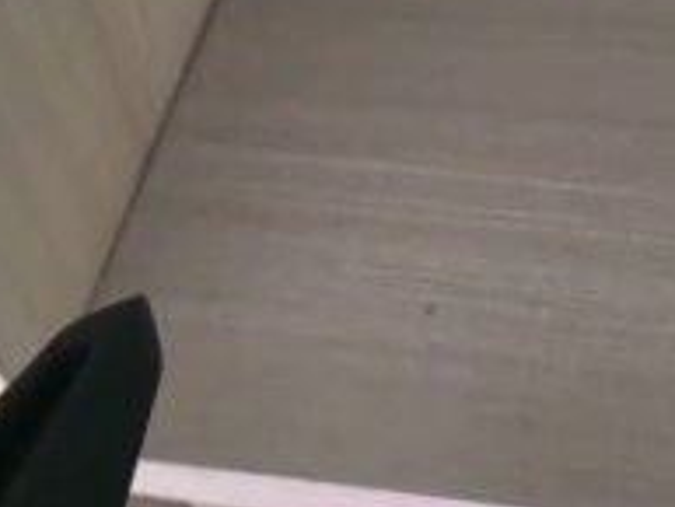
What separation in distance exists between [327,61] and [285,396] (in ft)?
0.495

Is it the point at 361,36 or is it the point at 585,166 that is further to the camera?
the point at 361,36

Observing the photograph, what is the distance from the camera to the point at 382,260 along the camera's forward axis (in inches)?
15.65

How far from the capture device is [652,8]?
0.459m

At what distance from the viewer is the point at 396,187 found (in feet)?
1.367

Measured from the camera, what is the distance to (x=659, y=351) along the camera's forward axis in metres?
0.360

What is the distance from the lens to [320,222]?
0.411 meters

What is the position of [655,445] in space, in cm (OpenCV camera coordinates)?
(9.8, 5.9, 34.0)

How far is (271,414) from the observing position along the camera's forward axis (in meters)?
0.367

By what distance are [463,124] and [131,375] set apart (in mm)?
324

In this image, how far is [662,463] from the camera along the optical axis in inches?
13.23

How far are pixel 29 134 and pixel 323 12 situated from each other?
0.160m

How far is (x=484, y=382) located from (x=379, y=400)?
34mm

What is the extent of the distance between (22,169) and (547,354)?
0.169m

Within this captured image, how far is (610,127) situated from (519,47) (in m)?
0.055

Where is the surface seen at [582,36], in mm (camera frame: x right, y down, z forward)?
(97, -84, 454)

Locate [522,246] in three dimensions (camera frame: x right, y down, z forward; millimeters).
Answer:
(64, -2, 393)

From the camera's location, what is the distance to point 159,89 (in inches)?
17.47

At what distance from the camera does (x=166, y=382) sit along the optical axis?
38.0 cm
